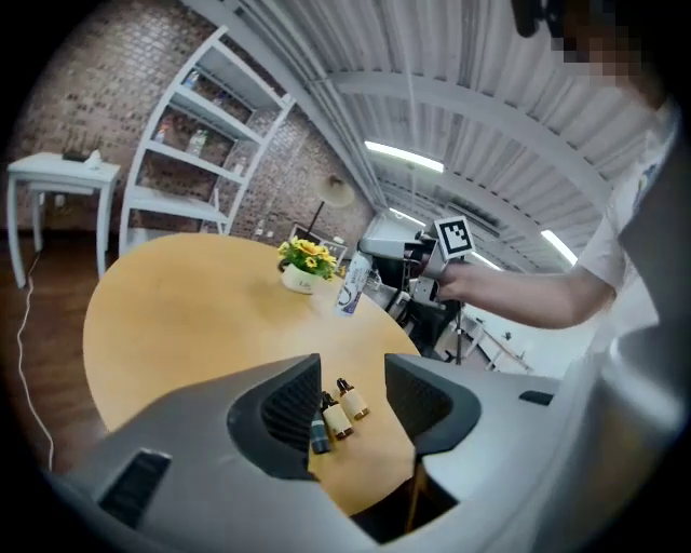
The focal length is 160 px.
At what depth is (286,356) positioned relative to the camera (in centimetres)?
29.1

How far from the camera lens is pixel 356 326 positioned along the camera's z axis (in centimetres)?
55.2

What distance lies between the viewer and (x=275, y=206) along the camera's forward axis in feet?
8.247

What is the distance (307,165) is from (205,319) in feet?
10.193

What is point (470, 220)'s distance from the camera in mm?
3054

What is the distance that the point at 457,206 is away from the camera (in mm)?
3127

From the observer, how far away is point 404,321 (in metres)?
1.376

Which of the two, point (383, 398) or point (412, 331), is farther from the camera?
point (412, 331)

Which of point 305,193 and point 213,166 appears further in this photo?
point 305,193

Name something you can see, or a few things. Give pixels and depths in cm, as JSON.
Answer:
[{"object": "small bottles", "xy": [354, 403], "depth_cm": 23.7}]

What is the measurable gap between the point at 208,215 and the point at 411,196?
4641mm

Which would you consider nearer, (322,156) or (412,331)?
(412,331)

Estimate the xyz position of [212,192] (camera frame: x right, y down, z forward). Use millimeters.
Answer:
(-1669, -978, 1507)

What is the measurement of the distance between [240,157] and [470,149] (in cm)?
319.5

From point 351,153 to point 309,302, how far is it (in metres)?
3.777

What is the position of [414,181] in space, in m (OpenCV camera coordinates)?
(1.416, -2.005, 3.165)

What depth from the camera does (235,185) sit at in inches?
68.52

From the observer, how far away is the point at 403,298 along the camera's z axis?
4.456 metres
